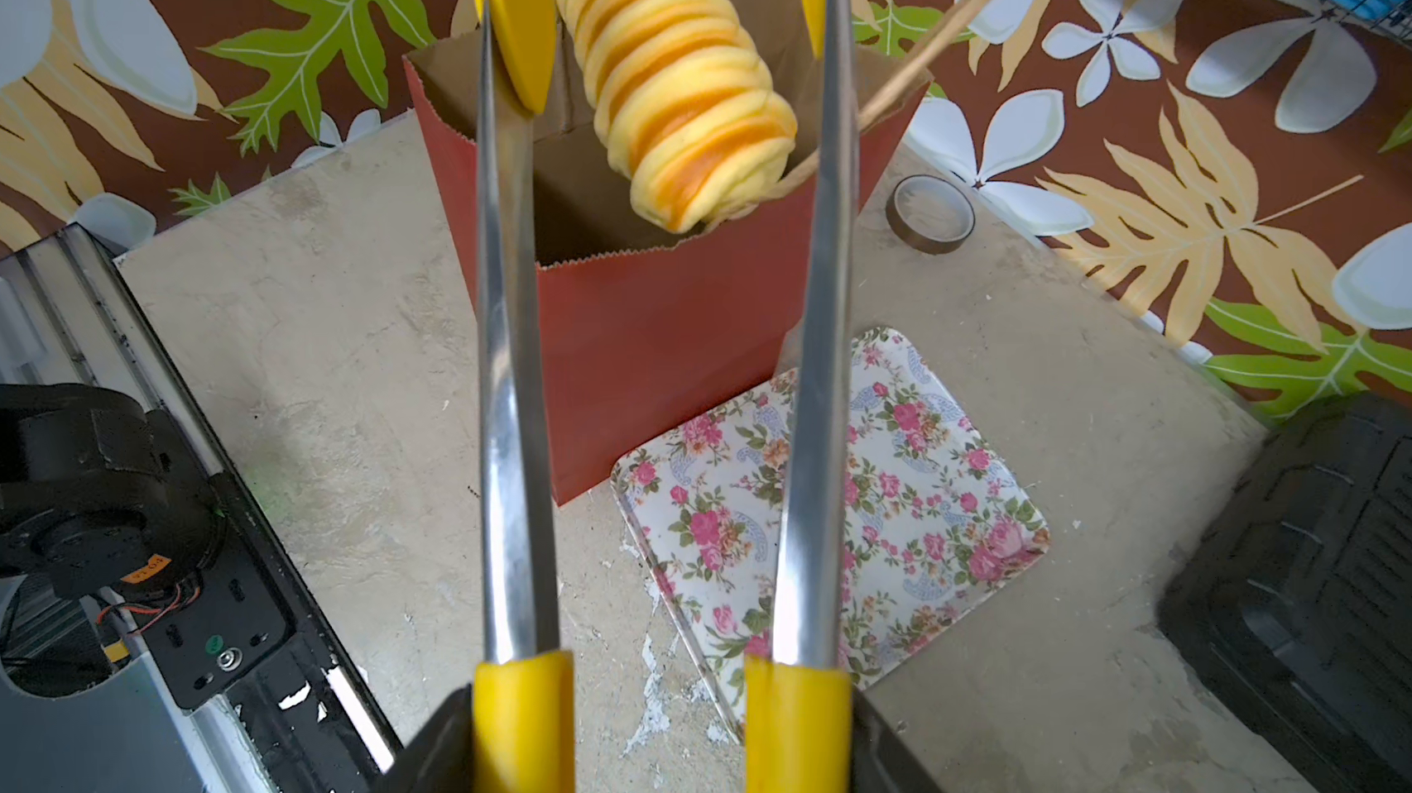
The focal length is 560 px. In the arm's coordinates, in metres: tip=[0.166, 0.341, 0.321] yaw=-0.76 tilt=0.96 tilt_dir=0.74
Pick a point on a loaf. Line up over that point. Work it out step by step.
Loaf: at (693, 123)
Spot straight below the gripper: (606, 718)
Error right in the picture ≈ 0.012 m
Error up in the picture ≈ 0.145 m
Picture right, in the arm's axes = (cos(yaw), sin(yaw)) = (cos(-0.76), sin(-0.76)) = (0.725, -0.689)
Picture up, in the arm's axes = (-sin(yaw), cos(yaw)) = (0.689, 0.725)
Move = error right · picture right + error up · picture up = 0.012 · (0.725, -0.689) + 0.145 · (0.689, 0.725) = (0.109, 0.097) m
Goal = tip + move = (0.166, 0.341) + (0.109, 0.097) = (0.275, 0.438) m
Distance to move = √(0.109² + 0.097²) = 0.146 m
Lined up before moving (within 0.02 m)? 0.146 ≥ 0.02, so no
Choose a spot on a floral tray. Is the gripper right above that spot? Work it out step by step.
Floral tray: at (948, 530)
Spot straight below the gripper: (606, 718)
Error right in the picture ≈ 0.265 m
Error up in the picture ≈ 0.125 m
Picture right, in the arm's axes = (cos(yaw), sin(yaw)) = (cos(-0.76), sin(-0.76)) = (0.725, -0.689)
Picture up, in the arm's axes = (-sin(yaw), cos(yaw)) = (0.689, 0.725)
Move = error right · picture right + error up · picture up = 0.265 · (0.725, -0.689) + 0.125 · (0.689, 0.725) = (0.278, -0.092) m
Goal = tip + move = (0.166, 0.341) + (0.278, -0.092) = (0.444, 0.249) m
Distance to move = √(0.278² + (-0.092)²) = 0.293 m
Lined up (within 0.02 m)? 0.293 ≥ 0.02, so no
